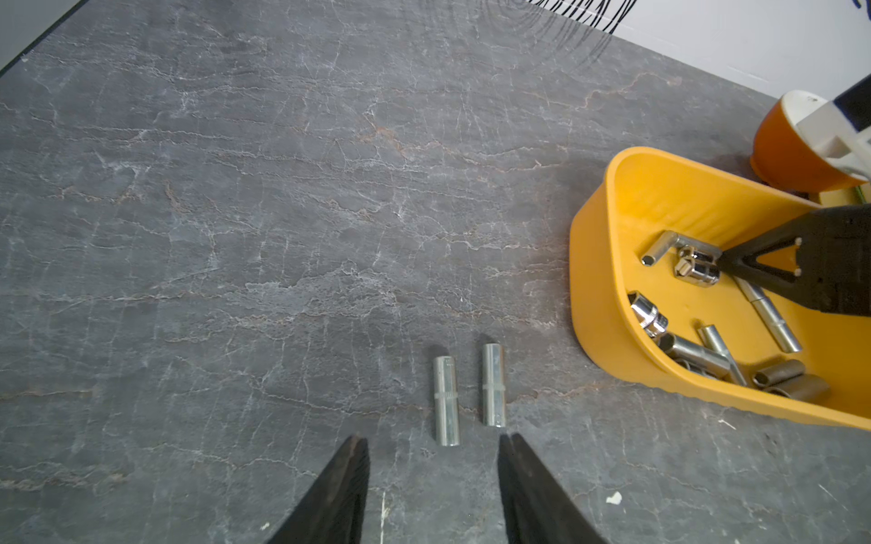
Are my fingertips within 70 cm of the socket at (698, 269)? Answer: yep
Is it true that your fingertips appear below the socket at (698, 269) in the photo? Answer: yep
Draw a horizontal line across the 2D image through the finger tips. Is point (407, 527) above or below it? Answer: below
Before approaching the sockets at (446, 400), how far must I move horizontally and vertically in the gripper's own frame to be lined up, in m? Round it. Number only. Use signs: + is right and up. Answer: 0.01, -0.06
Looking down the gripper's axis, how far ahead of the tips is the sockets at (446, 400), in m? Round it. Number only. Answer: 0.07
